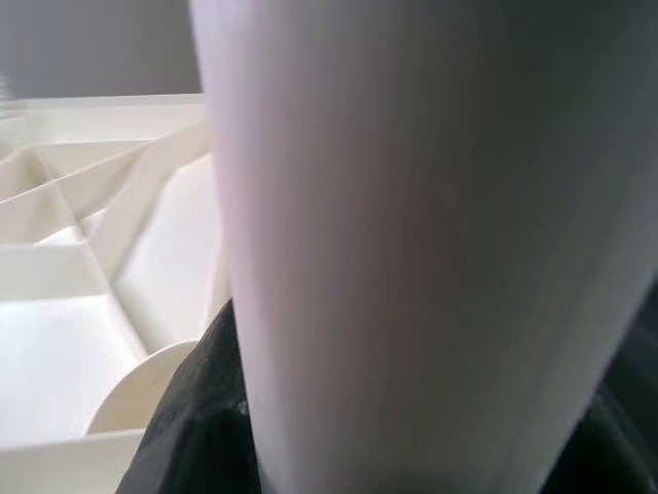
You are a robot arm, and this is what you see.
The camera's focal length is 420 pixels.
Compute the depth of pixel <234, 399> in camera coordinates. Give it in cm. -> 6.2 centimeters.
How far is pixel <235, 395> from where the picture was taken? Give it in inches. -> 2.4 inches.
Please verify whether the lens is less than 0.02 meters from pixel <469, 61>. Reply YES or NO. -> NO.
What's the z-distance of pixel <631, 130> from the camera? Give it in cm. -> 4.6 centimeters.
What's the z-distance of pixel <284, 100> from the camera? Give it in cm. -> 4.8 centimeters.
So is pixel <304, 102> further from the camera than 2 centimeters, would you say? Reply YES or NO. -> YES.
